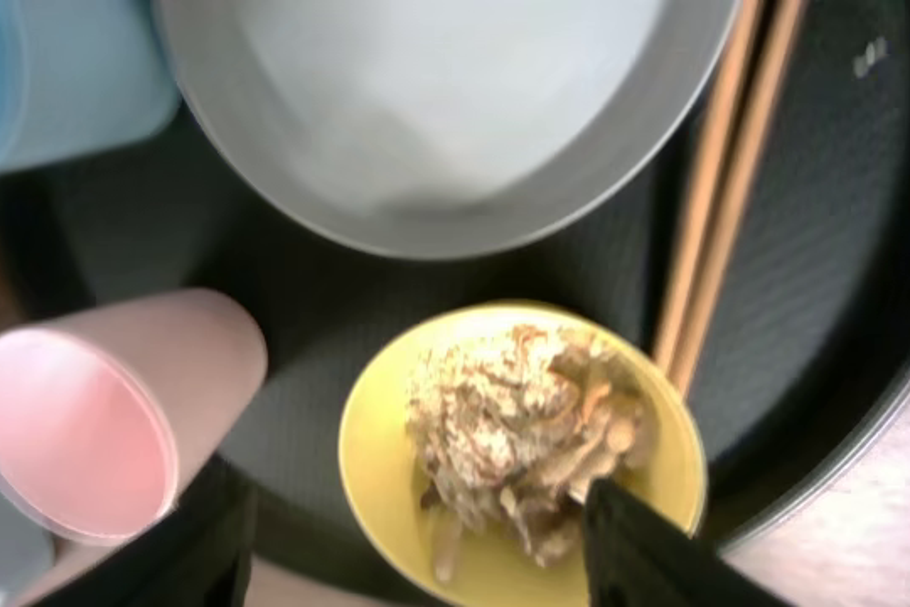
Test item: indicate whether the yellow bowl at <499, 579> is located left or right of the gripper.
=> right
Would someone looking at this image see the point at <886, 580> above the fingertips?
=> No
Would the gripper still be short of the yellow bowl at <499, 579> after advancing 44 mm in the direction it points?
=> Yes
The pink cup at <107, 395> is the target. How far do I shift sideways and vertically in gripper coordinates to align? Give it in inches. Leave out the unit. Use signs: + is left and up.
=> (+4.6, -1.8)
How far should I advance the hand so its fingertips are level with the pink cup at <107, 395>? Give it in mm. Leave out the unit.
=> 99
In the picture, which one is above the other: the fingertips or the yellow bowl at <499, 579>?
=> The fingertips
